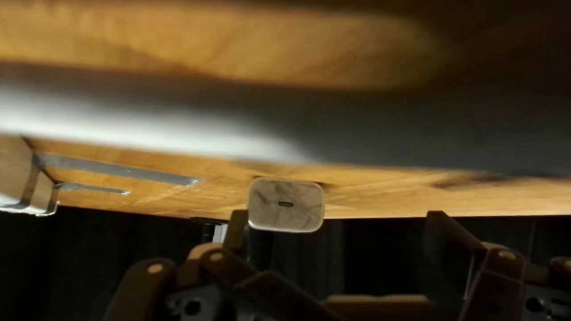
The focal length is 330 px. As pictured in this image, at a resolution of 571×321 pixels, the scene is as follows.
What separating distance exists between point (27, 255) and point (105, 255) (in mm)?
147

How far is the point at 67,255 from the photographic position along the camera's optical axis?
73.7 cm

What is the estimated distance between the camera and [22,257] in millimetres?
701

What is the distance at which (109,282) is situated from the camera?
768 mm

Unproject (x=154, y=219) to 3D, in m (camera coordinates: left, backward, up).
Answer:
(0.332, -0.822, -0.143)

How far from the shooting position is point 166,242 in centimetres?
82.9

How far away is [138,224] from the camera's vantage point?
805mm

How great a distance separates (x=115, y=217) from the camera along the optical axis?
784 mm

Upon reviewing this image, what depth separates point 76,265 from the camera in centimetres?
74.3

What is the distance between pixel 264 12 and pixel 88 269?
2.862 feet

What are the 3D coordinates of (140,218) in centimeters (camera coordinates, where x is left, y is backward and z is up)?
(36.1, -80.7, -13.9)

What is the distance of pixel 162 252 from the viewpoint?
0.823 metres
